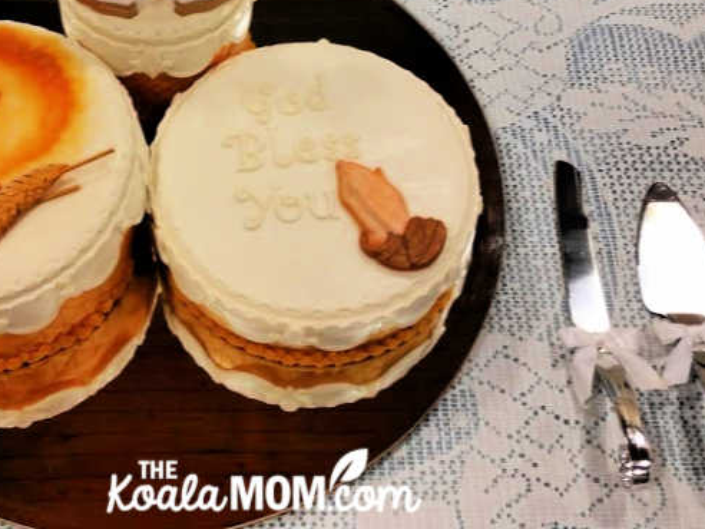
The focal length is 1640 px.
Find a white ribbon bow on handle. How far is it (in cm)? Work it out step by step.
Location: (615, 349)
Endpoints: (560, 339), (662, 379)
Span in the image = sqrt((662 - 560)^2 + (379 - 339)^2) = 110 px
Actual span: about 8.6 cm
Distance = focal length * actual span / span in the image = 1640 * 8.6 / 110 = 128.2 cm
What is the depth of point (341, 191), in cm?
126.0
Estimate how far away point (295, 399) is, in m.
1.26
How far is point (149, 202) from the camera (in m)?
1.29
